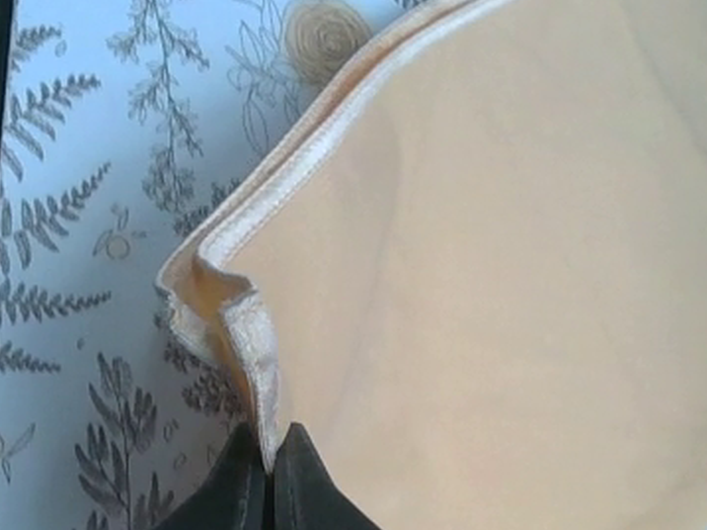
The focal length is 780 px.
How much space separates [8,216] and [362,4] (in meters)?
0.161

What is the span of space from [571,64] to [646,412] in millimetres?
155

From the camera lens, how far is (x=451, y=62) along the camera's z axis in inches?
12.92

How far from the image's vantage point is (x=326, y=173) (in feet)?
0.945

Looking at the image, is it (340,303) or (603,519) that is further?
(603,519)

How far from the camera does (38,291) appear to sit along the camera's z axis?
0.232 m

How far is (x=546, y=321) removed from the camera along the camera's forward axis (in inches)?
12.79

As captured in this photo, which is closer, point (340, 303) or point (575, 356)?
point (340, 303)

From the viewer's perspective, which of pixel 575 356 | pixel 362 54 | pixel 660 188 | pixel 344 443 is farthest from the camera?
pixel 660 188

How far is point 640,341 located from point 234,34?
0.213m

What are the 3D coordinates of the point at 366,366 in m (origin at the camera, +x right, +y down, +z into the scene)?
(0.004, 0.037, 0.278)

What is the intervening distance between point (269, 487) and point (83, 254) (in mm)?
158

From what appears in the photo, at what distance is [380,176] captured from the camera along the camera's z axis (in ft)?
0.989

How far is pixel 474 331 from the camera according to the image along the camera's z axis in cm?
30.7

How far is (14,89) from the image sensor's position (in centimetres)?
24.2

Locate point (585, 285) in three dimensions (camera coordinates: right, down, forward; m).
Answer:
(0.097, 0.009, 0.339)

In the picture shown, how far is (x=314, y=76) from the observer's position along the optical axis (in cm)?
29.7

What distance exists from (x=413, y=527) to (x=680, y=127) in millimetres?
234

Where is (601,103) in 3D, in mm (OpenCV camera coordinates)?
(109, -70, 363)

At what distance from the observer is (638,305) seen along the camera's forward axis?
0.351 metres

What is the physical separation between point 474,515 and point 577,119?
0.177 meters

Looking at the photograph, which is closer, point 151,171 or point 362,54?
point 151,171

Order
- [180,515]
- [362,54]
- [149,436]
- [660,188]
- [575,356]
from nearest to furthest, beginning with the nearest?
[180,515] < [149,436] < [362,54] < [575,356] < [660,188]
